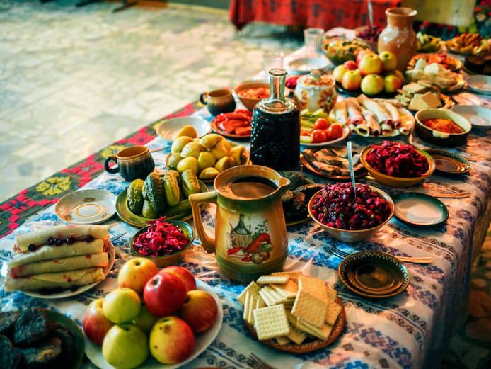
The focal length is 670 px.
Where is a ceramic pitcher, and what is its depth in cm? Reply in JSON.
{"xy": [245, 222], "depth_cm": 118.4}
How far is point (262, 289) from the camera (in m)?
1.189
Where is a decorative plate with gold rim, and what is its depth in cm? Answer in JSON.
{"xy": [308, 341], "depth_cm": 113.0}
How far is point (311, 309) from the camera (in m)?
1.135
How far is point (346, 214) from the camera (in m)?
1.343
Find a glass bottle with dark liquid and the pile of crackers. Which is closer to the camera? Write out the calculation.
Glass bottle with dark liquid: at (276, 127), depth ≈ 152.0 cm
Pile of crackers: at (290, 307), depth ≈ 115.1 cm
Depths: 115.1 < 152.0
Closer to the camera: pile of crackers
